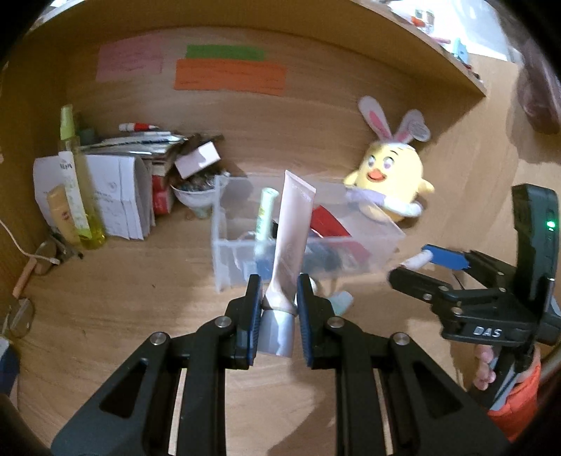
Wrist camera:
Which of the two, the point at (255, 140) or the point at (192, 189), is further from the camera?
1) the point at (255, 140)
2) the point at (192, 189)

1

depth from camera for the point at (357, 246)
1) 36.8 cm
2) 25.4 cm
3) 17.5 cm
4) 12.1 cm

2

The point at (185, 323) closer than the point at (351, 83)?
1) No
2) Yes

2

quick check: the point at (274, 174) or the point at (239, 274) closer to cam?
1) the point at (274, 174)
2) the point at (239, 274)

2

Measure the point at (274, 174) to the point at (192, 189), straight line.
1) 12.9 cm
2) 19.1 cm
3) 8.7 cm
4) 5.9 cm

2

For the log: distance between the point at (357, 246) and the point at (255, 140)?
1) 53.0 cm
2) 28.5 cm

2

